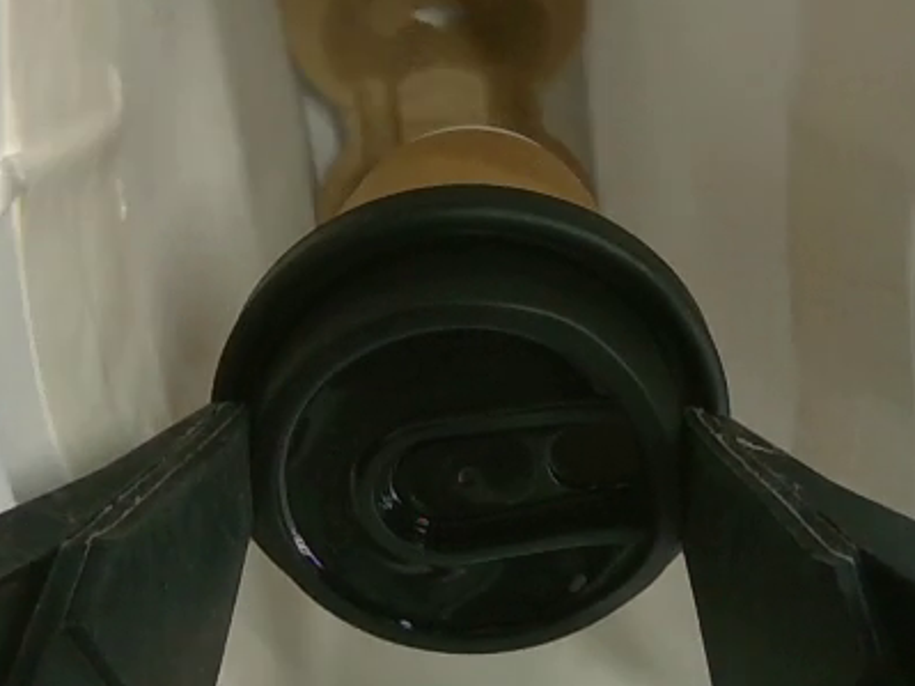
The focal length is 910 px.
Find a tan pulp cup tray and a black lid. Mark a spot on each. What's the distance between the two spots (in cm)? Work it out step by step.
Tan pulp cup tray: pixel (448, 24), depth ≈ 25.2 cm
Black lid: pixel (466, 368), depth ≈ 13.6 cm
Gap in the image plane ≈ 8.1 cm
Depth gap = 25.2 − 13.6 = 11.6 cm
Distance = √(gap in the image plane² + depth gap²) = √(8.1² + 11.6²) = 14.1 cm
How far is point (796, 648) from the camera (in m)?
0.082
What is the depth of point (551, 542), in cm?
14.2
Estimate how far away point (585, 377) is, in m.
0.133
